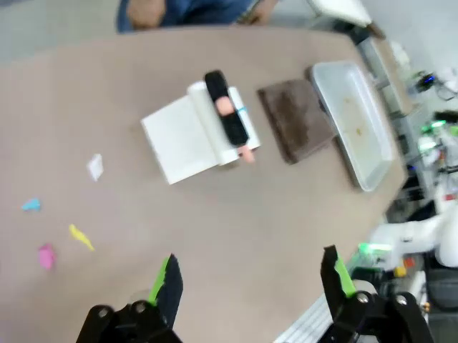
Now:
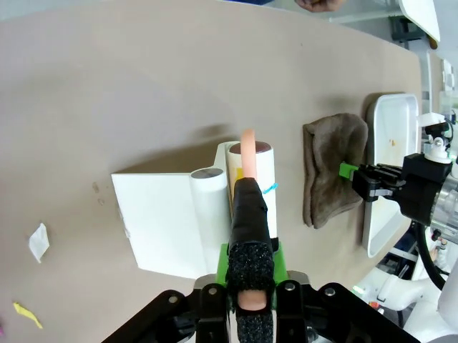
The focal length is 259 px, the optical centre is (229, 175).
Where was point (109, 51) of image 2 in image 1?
[129, 58]
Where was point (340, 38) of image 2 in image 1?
[269, 33]
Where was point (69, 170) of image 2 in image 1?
[115, 120]
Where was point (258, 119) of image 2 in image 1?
hidden
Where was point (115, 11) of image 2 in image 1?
[127, 38]
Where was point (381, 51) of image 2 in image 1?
[308, 36]
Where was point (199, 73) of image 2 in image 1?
[182, 64]
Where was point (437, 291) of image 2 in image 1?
[455, 216]
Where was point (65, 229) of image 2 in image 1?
[114, 158]
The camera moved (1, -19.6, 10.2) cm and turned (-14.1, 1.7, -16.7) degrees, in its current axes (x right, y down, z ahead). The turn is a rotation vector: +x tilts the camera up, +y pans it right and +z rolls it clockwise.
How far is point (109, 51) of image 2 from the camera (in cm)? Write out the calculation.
Match in image 1: (129, 58)
Lens distortion: too large to triangulate
Depth by eye ≈ 19.4 cm
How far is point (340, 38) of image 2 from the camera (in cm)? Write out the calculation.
Match in image 1: (269, 33)
Lens distortion: too large to triangulate
Depth by eye ≈ 35.9 cm
